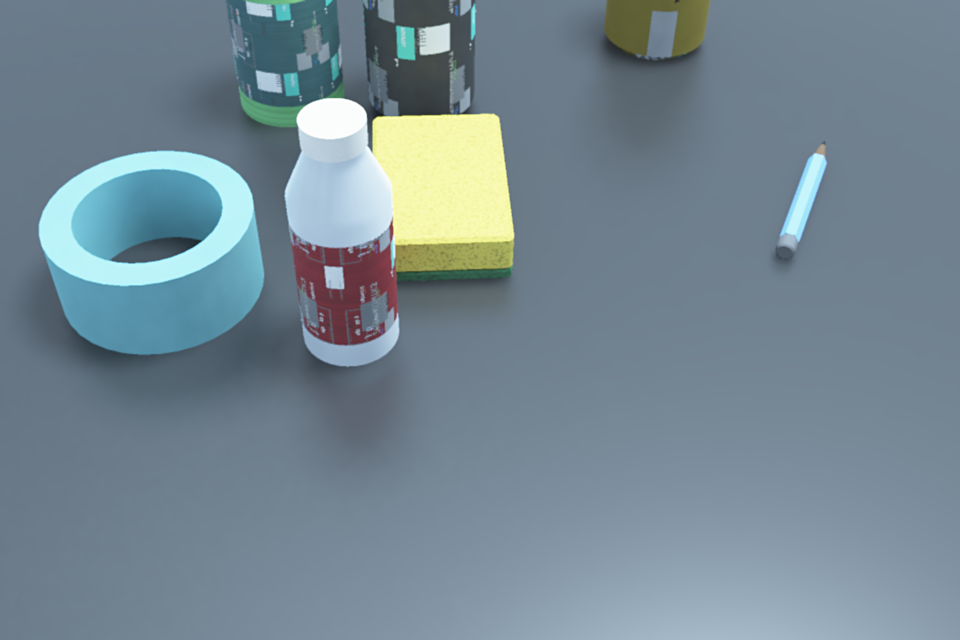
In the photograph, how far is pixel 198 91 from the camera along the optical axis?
75.8 cm

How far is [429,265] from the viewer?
0.62m

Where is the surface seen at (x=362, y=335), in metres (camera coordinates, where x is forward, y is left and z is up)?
(0.572, 0.058, -0.008)

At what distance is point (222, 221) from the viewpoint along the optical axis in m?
0.59

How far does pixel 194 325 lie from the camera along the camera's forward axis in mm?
585

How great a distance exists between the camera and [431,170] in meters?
0.65

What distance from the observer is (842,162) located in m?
0.71

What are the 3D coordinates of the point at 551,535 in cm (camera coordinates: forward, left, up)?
(51.5, -3.2, -9.6)

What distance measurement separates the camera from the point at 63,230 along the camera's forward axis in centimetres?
58.4

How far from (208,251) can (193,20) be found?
1.020 ft

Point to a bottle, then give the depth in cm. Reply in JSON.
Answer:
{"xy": [342, 237], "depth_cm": 52.6}

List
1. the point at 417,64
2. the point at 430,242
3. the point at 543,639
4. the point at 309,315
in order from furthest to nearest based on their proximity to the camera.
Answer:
the point at 417,64, the point at 430,242, the point at 309,315, the point at 543,639

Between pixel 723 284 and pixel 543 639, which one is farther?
pixel 723 284

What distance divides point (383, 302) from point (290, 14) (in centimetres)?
21.1

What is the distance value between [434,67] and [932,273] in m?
0.31

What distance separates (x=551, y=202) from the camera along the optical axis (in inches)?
26.81

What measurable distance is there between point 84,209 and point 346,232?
6.62 inches

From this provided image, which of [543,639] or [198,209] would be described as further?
[198,209]
